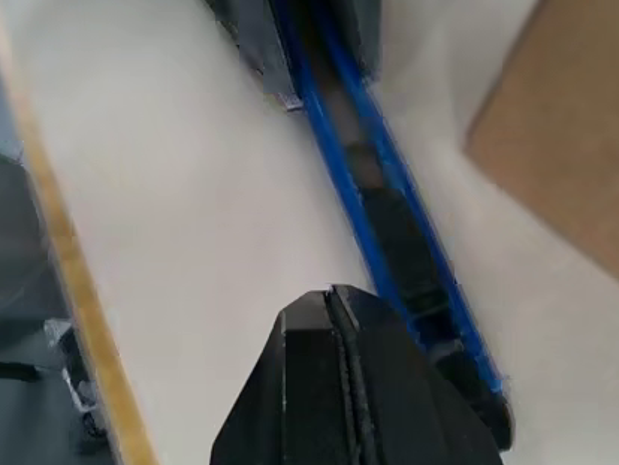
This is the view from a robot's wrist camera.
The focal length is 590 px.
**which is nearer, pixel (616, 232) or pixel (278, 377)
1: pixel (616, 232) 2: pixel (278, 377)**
2

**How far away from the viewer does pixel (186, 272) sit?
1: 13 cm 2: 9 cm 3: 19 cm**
1

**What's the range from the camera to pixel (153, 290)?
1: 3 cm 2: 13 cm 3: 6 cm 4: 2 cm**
2

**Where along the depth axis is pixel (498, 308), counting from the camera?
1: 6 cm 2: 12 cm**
2

